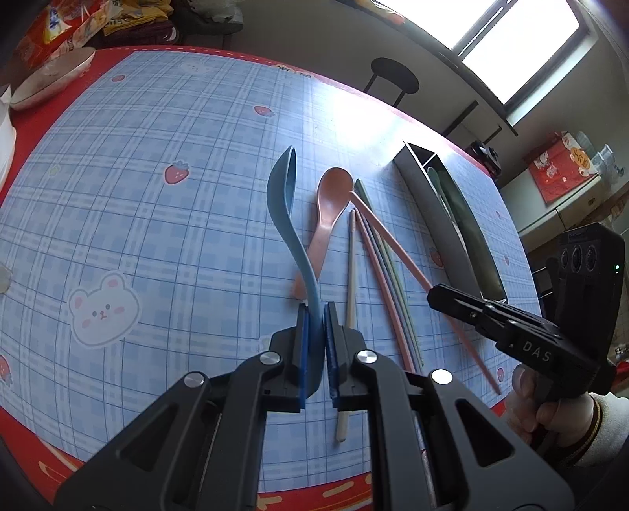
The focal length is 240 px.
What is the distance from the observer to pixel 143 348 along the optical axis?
0.420ft

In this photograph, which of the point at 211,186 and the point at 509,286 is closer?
the point at 211,186

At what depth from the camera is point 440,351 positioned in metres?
0.23

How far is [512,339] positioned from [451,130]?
1642 millimetres

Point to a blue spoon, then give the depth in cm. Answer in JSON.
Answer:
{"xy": [285, 212], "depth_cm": 12.6}

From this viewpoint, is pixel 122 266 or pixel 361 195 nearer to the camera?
pixel 122 266

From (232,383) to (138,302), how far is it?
12.7 cm

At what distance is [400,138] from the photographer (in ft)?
1.36

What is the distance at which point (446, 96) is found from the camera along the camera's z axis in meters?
1.05

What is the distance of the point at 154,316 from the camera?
141 mm

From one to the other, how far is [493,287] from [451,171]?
29.3 cm

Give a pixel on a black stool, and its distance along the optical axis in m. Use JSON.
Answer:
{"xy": [395, 74], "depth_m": 0.829}

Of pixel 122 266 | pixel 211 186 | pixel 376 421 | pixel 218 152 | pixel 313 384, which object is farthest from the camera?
pixel 218 152

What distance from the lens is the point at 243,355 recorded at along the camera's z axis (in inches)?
6.20

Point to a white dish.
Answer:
[51,82]

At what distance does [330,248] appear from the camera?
229mm

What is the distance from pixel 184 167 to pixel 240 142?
72mm

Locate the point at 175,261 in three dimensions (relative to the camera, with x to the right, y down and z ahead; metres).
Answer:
(-0.107, 0.007, 0.165)

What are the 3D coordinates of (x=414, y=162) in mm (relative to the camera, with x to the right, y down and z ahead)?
(145, -130, 315)

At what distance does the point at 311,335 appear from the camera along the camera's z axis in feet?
0.35
